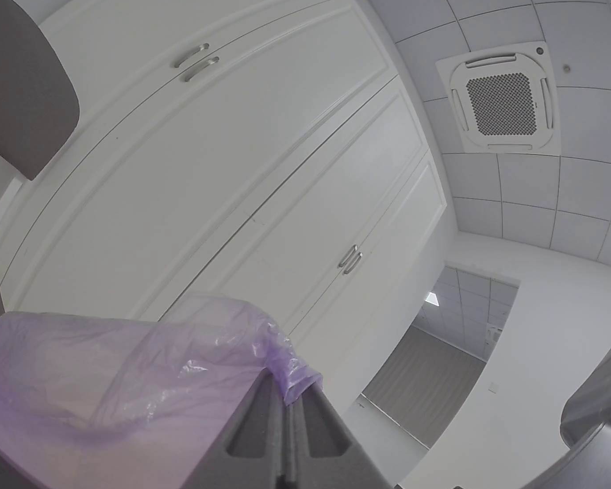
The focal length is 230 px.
<question>Report the depth value at the spot at pixel (x=78, y=191).</question>
<answer>14.1 inches.</answer>
<question>Is the spot at pixel (x=349, y=59) set back farther from the camera than the spot at pixel (x=96, y=169)? Answer yes or no.</question>
<answer>Yes.</answer>
<question>What's the camera's distance to the spot at pixel (x=223, y=267)?</question>
<answer>23.5 inches.</answer>
